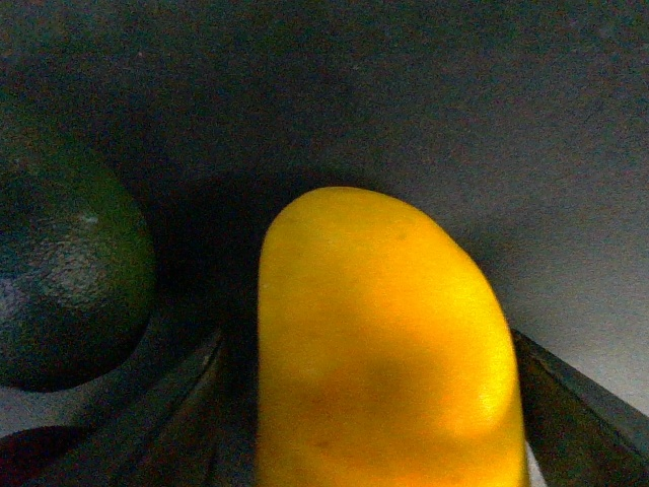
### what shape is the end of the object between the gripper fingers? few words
rounded, dome-like

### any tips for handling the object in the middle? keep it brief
grip gently, avoid squeezing hard

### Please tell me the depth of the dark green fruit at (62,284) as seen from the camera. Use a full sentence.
The estimated depth of the dark green fruit at (62,284) from the camera is 3.2 inches.

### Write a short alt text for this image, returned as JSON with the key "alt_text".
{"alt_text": "Close-up of a yellow-orange object between dark gripper fingers, with a rounded dark green object to the left on a dark surface"}

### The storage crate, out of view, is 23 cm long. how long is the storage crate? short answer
23 cm

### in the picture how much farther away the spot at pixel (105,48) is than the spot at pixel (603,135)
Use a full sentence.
Along the optical axis, the spot at pixel (105,48) is offset behind the spot at pixel (603,135) by 0.8 inches.

